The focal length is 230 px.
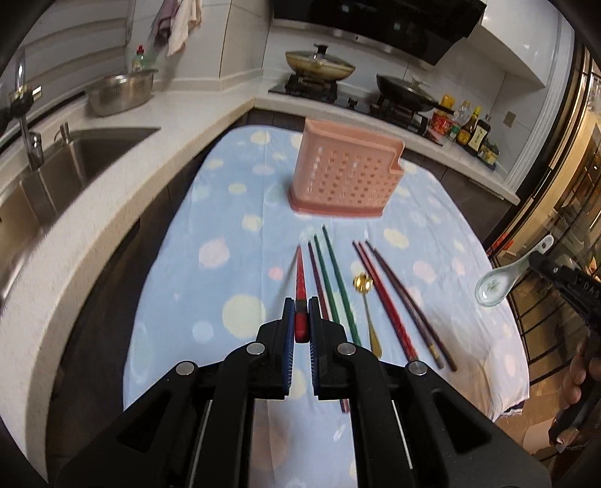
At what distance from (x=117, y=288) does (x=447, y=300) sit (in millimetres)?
519

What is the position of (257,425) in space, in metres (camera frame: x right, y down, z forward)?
(-0.043, 0.178, 0.171)

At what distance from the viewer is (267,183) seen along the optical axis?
422 mm

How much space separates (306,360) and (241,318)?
0.09 m

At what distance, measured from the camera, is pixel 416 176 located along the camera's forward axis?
62.1 cm

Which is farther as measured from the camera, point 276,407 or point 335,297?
point 335,297

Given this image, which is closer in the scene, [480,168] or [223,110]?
[223,110]

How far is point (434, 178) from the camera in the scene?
2.177ft

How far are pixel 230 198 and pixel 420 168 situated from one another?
600mm

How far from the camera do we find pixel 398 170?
38.1 centimetres

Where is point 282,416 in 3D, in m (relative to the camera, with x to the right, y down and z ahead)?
(-0.019, 0.173, 0.183)

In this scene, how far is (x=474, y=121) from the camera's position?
88.8 cm

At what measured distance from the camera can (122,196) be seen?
9.71 inches

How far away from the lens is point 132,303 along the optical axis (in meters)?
0.29

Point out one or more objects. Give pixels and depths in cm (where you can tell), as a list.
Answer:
- spotted cloth (233, 240): 31.7 cm
- red chopstick (299, 285)

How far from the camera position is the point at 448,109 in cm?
63.0

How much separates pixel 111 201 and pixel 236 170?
25.2 cm

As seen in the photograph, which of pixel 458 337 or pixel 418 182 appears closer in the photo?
pixel 458 337
